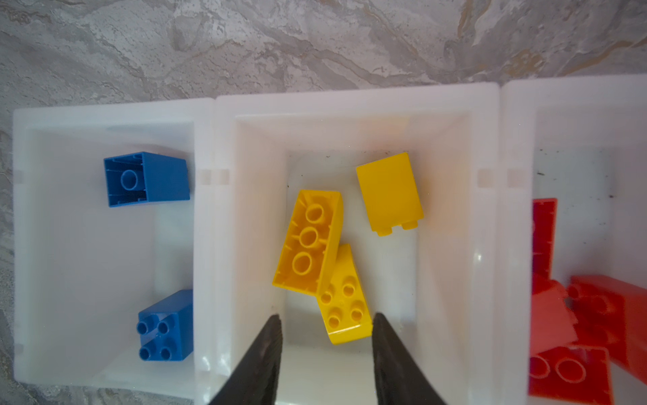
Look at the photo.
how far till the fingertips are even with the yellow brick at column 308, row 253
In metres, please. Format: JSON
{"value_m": 0.039}
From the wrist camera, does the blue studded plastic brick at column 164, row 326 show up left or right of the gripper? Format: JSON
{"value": "left"}
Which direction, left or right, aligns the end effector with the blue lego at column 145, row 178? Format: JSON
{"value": "left"}
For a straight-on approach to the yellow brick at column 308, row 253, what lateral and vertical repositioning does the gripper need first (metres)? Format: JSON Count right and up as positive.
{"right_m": -0.008, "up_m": 0.004}
